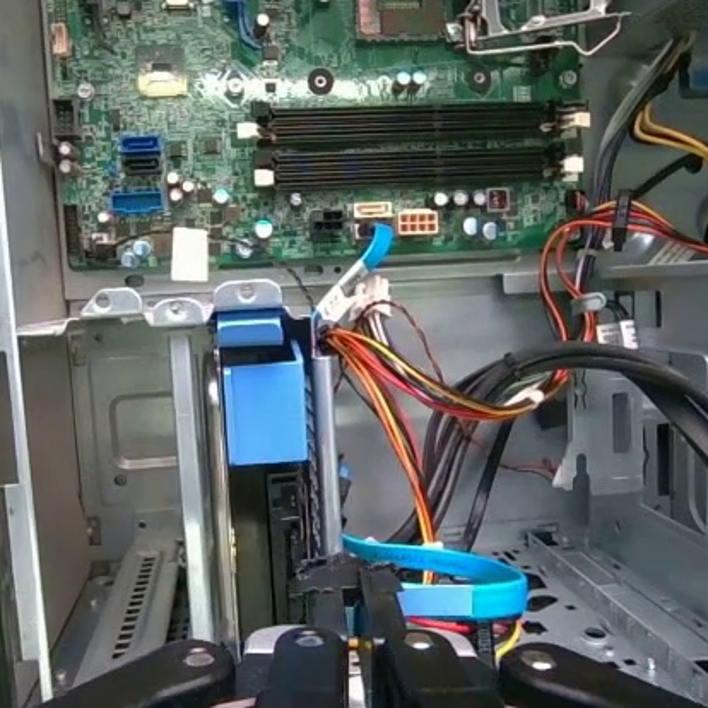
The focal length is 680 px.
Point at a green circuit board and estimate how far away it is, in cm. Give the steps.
Position in the image: (153, 59)
Edges: (52, 100), (577, 100)
Span in the image = 577 - 52 = 525 px
Physical span ≈ 24.6 cm
Distance = focal length · physical span / span in the image = 680 · 24.6 / 525 = 31.9 cm
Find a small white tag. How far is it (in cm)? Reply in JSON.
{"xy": [190, 241], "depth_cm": 26.5}
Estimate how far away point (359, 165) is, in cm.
31.7
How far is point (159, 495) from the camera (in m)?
0.34
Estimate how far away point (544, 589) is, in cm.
30.3
